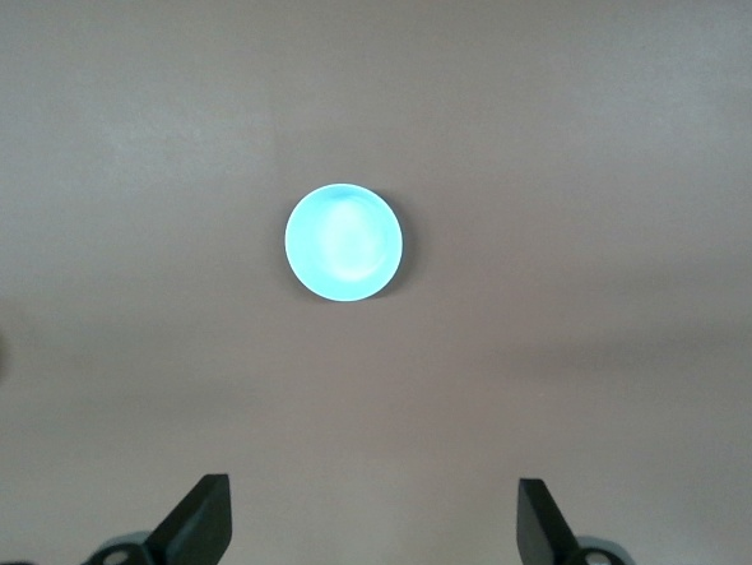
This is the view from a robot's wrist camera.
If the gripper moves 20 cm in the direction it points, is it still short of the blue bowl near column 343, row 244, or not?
yep
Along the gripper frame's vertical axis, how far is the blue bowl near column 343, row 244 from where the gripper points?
It's 8.5 cm up in the gripper's frame.
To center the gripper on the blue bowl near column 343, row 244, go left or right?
Hmm, left.
